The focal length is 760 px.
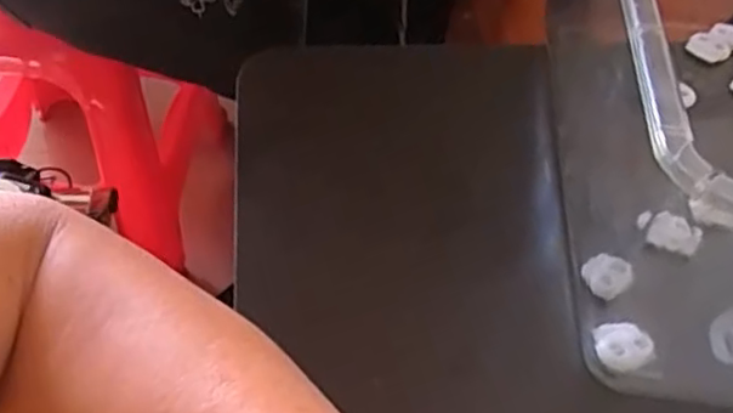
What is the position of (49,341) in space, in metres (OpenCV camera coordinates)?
(-0.115, 0.050, 0.268)

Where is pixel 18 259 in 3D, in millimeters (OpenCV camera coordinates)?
(-129, 20, 271)

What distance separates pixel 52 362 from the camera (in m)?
0.266

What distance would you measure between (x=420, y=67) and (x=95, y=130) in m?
0.821

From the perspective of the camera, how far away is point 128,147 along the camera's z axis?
3.878ft

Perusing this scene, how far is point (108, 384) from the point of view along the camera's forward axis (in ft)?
0.835

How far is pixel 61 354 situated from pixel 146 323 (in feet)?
0.109

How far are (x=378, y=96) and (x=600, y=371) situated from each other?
202 millimetres

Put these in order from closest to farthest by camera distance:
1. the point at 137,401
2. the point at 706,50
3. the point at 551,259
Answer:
the point at 137,401
the point at 551,259
the point at 706,50

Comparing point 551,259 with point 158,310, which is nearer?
point 158,310

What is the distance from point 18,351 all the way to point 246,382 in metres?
0.089

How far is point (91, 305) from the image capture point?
272 mm

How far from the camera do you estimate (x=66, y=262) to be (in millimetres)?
282

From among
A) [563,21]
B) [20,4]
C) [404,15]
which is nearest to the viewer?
[563,21]

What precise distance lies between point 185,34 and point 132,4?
68mm

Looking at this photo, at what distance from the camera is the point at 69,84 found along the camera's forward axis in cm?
106.3

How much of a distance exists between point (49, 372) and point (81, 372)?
0.052 ft

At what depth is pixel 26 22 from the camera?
0.853m

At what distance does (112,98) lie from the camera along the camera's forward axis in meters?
1.100

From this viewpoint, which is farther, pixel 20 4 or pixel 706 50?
pixel 20 4

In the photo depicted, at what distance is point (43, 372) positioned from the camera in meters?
0.267

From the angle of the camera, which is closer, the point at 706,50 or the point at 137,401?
the point at 137,401

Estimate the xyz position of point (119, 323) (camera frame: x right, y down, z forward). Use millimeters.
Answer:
(-88, 42, 267)
